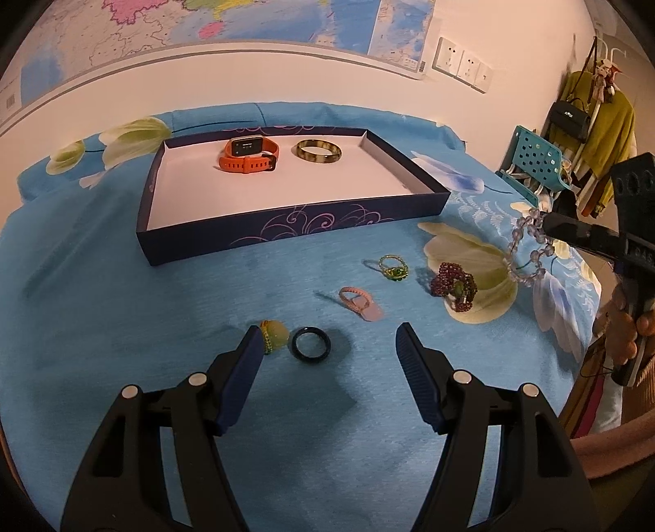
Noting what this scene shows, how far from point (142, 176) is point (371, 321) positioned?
286mm

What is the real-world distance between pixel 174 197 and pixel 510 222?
42.8 centimetres

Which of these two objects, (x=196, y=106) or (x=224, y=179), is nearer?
(x=224, y=179)

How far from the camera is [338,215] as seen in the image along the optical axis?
0.664 ft

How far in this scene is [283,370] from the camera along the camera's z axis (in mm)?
127

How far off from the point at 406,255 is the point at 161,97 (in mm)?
402

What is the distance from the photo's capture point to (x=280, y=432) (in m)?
0.10

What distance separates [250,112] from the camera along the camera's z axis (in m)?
0.33

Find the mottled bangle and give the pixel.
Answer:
(318, 152)

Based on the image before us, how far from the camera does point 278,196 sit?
0.762ft

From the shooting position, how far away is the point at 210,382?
72mm

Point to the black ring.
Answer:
(310,344)

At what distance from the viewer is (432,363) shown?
8.1 cm

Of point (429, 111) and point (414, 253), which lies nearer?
point (414, 253)

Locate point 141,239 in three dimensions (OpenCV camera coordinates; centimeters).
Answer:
(-12.6, -1.6, 13.3)

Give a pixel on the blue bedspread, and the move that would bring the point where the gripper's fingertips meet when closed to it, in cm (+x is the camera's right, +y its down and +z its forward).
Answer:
(123, 307), offset (-13.7, -0.6, -0.6)

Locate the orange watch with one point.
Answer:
[249, 156]

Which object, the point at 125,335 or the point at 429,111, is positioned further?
the point at 429,111

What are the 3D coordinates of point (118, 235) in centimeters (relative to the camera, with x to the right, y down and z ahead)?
(-18.3, -2.5, 16.0)

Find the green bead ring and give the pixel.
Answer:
(394,268)

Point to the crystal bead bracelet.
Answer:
(528, 250)

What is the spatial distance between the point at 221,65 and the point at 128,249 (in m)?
0.31

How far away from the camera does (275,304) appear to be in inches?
6.13
